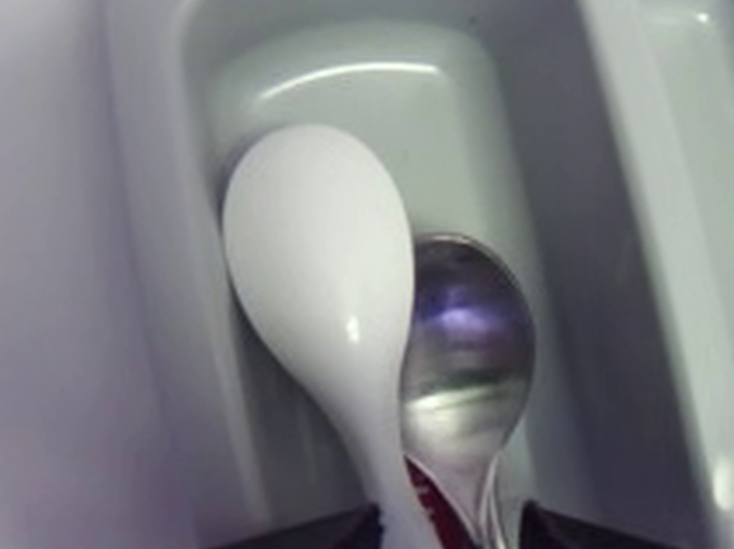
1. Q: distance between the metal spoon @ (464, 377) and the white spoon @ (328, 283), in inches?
1.0 inches.
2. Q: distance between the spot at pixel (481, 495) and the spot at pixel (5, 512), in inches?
3.2 inches.
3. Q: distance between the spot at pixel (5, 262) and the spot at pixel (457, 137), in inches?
3.3 inches.
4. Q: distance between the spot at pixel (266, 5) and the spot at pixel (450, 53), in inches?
1.4 inches.
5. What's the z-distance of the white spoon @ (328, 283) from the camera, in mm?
111 millimeters.
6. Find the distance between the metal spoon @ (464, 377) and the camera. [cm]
11.8 centimeters.
